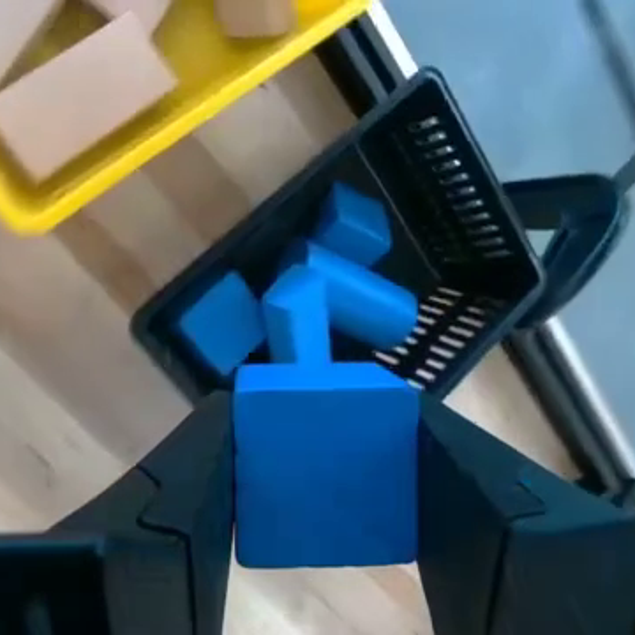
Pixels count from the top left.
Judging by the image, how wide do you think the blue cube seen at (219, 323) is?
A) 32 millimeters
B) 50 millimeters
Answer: A)
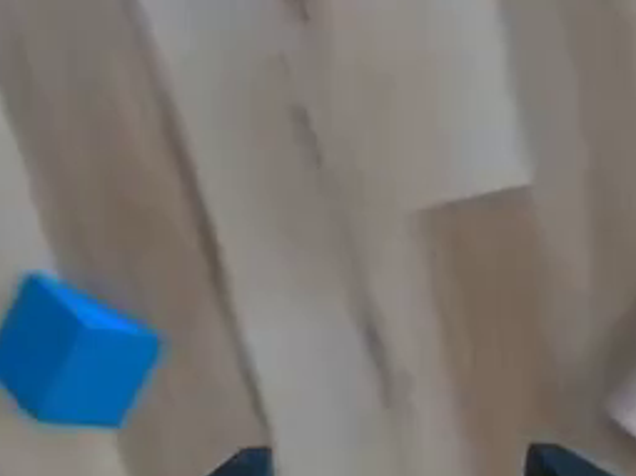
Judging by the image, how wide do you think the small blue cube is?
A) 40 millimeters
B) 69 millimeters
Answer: A)
